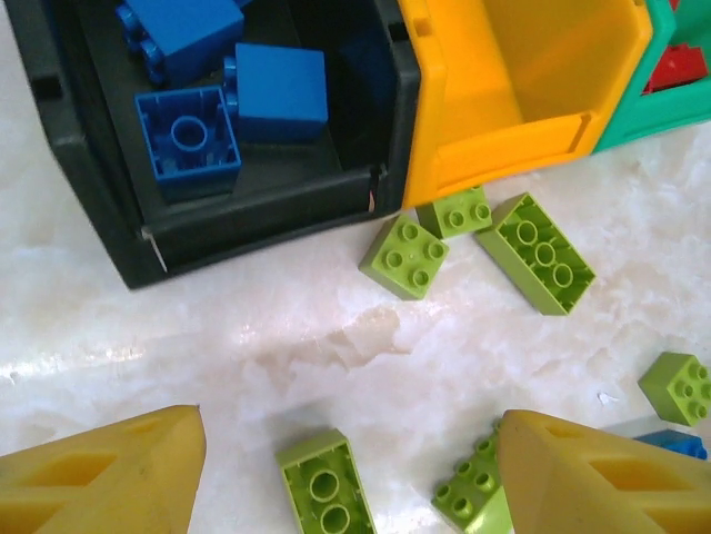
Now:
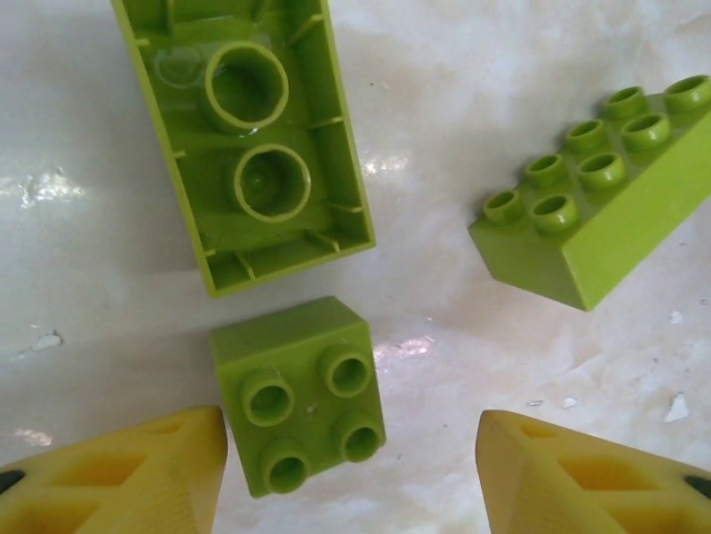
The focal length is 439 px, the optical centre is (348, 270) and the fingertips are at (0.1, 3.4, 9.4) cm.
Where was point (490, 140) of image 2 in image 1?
[435, 455]
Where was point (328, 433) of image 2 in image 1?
out of view
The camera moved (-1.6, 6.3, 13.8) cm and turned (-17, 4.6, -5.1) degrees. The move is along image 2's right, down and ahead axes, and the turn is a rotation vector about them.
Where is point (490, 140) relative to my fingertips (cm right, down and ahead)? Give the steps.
Same point in image 1: (435, 455)
Lens distortion: small
Corrected for the turn = (435, 455) rotated by (17, -4.6, 5.1) degrees = (384, 319)
Disparity in y = 319 − 140 = 179 px
Pixels from centre = 319 − 270 = 49 px
Depth = (focal length × move down − pixels from centre × move ahead) ÷ disparity = (439 × 6.3 − 49 × 13.8) ÷ 179 = (2765.7 − 676.2) ÷ 179 = 2089.5 ÷ 179 = 11.7 cm
Right of the camera = (x − centre x) × depth ÷ focal length = (490 − 348) × 11.7 ÷ 439 = 3.8 cm
Down from the camera = (y − centre y) × depth ÷ focal length = (140 − 270) × 11.7 ÷ 439 = -3.5 cm
Offset = (right, down, depth) − fingertips = (3.8, -3.5, 11.7) − (0.1, 3.4, 9.4) = (3.7, -6.9, 2.3) cm
Between the fingers? no
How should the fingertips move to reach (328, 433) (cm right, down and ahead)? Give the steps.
Same point in image 1: out of view, so can't triangulate
Estimated depth ≈ 9.1 cm
Right of the camera = (x − centre x) × depth ÷ focal length = (328 − 348) × 9.1 ÷ 439 = -0.4 cm
Down from the camera = (y − centre y) × depth ÷ focal length = (433 − 270) × 9.1 ÷ 439 = 3.4 cm
Offset = (right, down, depth) − fingertips = (-0.4, 3.4, 9.1) − (0.1, 3.4, 9.4) = (-0.5, 0.0, -0.3) cm
Between the fingers? yes
